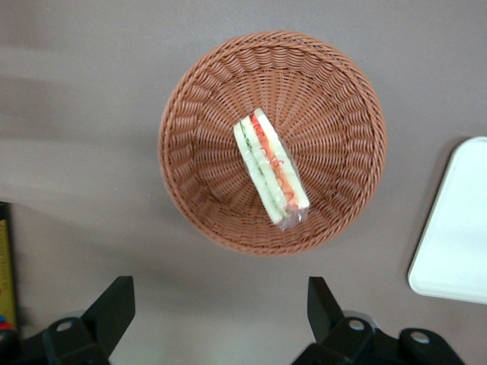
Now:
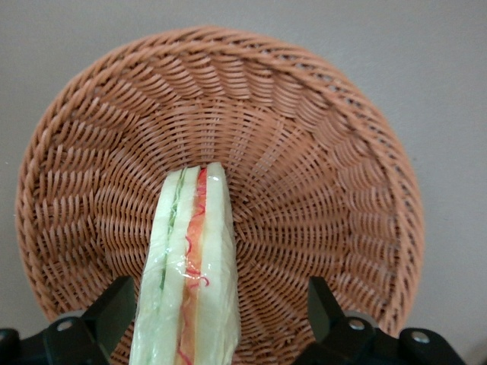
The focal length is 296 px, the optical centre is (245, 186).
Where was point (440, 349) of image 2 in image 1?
on the gripper
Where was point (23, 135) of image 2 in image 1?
[137, 145]
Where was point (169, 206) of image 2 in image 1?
[244, 140]
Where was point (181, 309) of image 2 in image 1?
[276, 177]
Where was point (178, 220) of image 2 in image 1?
[253, 144]
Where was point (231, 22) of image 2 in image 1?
[230, 28]
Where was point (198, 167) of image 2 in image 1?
[247, 116]
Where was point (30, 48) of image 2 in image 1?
[123, 93]
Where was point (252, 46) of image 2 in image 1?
[254, 39]
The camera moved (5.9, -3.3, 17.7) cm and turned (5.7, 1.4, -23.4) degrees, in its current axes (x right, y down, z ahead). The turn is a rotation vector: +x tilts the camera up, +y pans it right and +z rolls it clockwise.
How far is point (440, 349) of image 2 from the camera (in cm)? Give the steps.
Match in image 1: it moves with the camera, so can't triangulate
Depth by eye ~ 9.1 cm
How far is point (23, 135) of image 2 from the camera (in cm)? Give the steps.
Match in image 1: (137, 145)
Lens distortion: small
Corrected for the turn = (137, 145) rotated by (-5.7, -1.4, 23.4) degrees = (150, 133)
Disparity in x = 150 - 23 = 127 px
Pixels from centre = 150 - 245 = -95 px
Depth = (focal length * move right - pixels from centre * move ahead) / disparity = (296 * 5.9 - (-95) * 17.7) / 127 = (1746.4 - (-1681.5)) / 127 = 3427.9 / 127 = 27.0 cm
